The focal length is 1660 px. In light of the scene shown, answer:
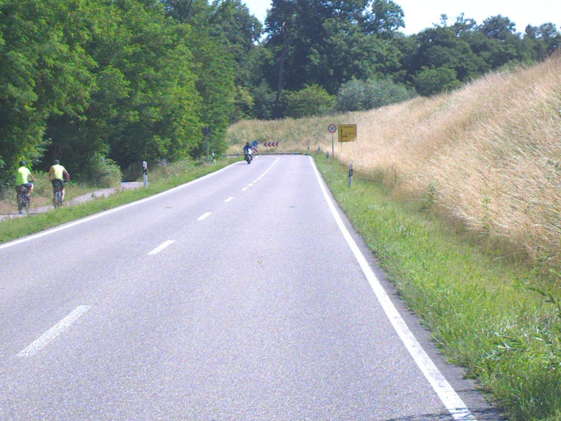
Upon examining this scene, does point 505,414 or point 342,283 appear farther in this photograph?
point 342,283

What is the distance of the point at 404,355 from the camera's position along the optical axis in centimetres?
1248

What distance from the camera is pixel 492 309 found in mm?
14016

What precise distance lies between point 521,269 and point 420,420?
34.2ft

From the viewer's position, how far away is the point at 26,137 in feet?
195

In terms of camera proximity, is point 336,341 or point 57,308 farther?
point 57,308

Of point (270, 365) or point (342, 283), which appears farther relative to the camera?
point (342, 283)

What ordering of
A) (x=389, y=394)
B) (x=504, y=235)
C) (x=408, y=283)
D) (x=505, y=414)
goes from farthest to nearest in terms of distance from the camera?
(x=504, y=235) > (x=408, y=283) > (x=389, y=394) > (x=505, y=414)

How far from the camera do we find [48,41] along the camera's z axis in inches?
2130

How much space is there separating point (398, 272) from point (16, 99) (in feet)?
131

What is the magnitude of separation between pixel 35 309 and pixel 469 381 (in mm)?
6004

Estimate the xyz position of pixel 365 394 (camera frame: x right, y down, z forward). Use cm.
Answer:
(54, 115, 1050)

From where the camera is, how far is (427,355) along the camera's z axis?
12486mm

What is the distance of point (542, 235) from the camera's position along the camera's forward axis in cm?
2028

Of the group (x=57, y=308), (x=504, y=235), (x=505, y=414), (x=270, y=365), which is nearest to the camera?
(x=505, y=414)

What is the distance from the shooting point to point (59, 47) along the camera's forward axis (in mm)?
53635

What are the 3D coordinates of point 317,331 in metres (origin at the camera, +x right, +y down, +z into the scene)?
(0.31, 1.02, 14.14)

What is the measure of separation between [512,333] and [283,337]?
240 centimetres

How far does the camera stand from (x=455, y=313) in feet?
46.8

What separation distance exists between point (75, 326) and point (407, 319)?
3007 millimetres

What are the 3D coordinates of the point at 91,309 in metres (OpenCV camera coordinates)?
(-1.82, 0.95, 16.00)

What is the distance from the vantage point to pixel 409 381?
11.1 meters

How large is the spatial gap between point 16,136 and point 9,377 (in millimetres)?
49762
